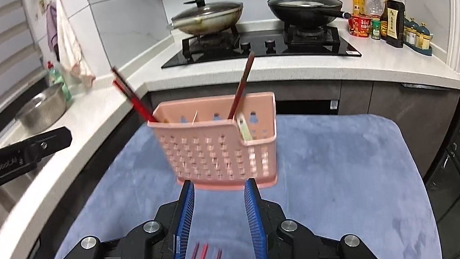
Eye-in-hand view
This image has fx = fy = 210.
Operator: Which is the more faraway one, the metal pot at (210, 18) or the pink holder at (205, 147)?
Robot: the metal pot
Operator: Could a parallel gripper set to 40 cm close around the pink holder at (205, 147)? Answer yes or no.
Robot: yes
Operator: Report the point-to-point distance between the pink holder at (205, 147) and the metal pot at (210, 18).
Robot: about 62.0 cm
